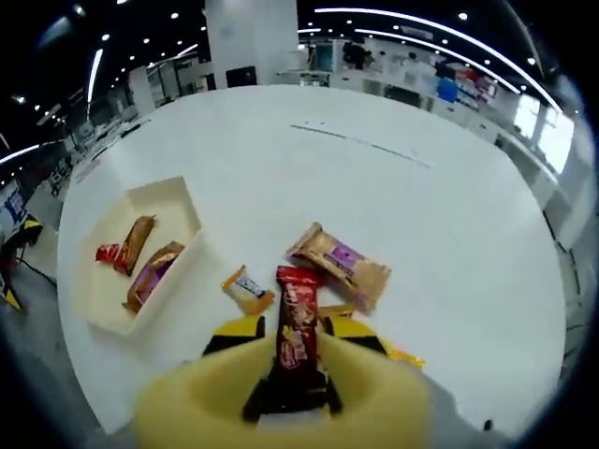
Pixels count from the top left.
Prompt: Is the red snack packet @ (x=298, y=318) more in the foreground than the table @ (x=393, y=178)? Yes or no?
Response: yes

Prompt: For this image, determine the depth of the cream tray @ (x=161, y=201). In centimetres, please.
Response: 22.3 cm

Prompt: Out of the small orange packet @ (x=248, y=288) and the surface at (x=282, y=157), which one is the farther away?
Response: the surface at (x=282, y=157)

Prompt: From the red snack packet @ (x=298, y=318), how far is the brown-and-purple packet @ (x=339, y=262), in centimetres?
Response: 6.3 cm

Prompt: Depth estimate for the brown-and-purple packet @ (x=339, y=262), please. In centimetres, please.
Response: 14.4 cm

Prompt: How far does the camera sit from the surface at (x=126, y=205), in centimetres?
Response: 21.1 cm

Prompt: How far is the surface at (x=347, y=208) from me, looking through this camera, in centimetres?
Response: 20.9 cm

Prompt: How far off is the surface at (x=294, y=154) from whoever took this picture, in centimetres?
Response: 29.1 cm

